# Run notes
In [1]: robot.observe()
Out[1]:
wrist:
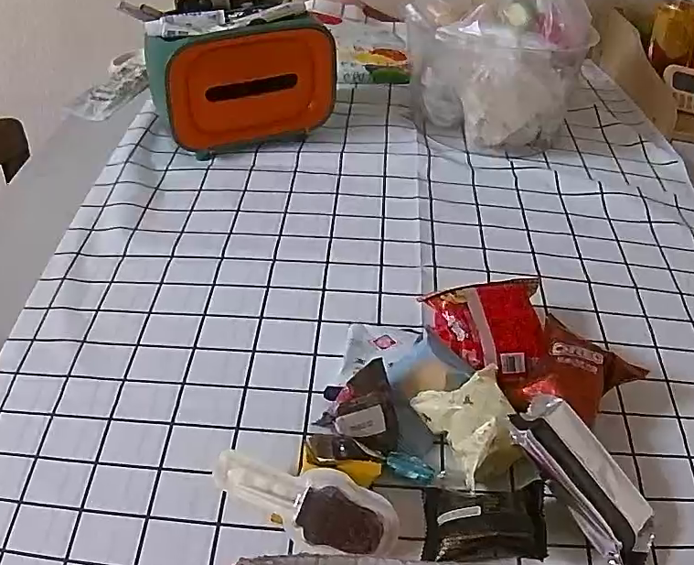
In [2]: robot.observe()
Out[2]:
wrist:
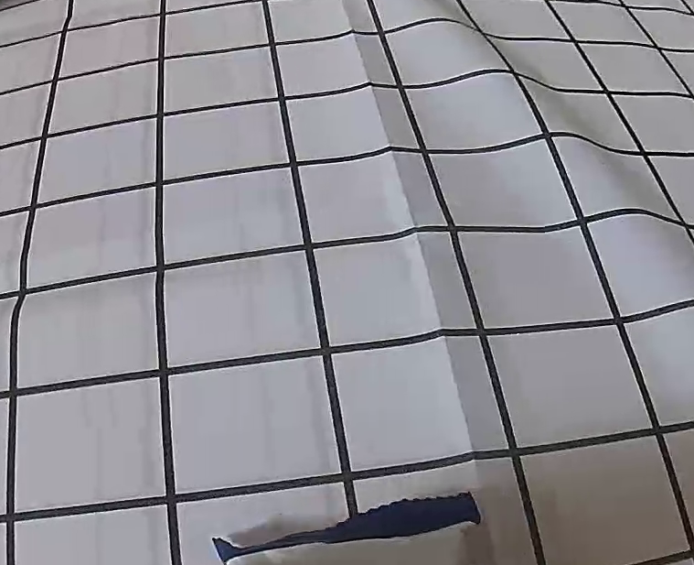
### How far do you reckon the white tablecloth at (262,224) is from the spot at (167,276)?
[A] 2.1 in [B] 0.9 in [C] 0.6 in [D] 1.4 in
D

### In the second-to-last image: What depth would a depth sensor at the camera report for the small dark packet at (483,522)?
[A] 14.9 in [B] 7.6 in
A

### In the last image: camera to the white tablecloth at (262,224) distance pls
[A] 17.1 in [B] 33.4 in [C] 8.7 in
C

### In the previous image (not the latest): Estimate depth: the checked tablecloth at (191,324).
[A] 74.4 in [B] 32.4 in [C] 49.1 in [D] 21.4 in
D

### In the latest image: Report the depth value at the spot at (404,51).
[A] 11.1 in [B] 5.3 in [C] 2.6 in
A

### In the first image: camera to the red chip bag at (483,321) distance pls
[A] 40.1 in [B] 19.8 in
B

